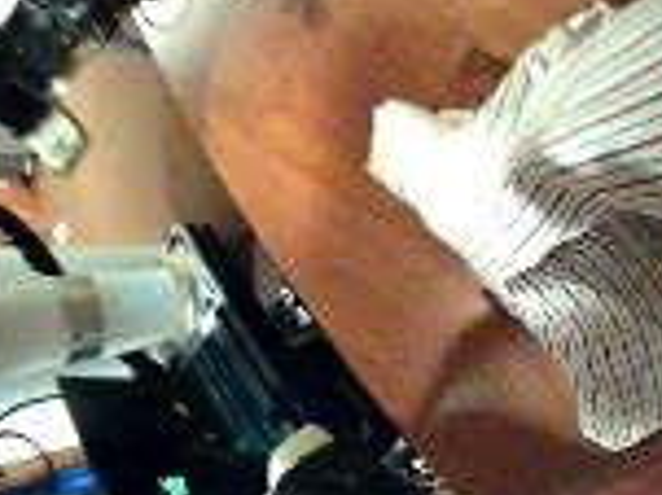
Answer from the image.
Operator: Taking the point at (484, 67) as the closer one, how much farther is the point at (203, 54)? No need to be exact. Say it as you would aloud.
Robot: Six inches.
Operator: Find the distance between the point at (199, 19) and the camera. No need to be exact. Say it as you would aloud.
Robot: Thirteen inches.
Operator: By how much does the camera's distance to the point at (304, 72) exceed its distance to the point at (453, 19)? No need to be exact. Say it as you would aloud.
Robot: Three inches.
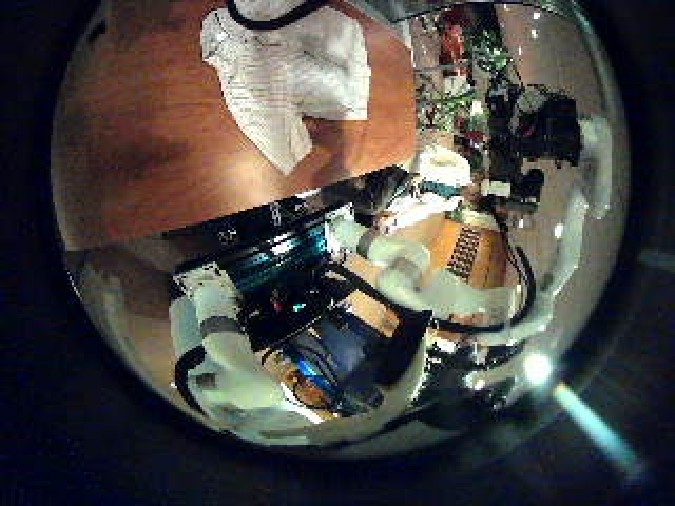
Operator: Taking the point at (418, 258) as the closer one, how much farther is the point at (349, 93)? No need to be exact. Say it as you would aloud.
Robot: Four inches.
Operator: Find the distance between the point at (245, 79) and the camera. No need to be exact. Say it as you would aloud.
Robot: Ten inches.
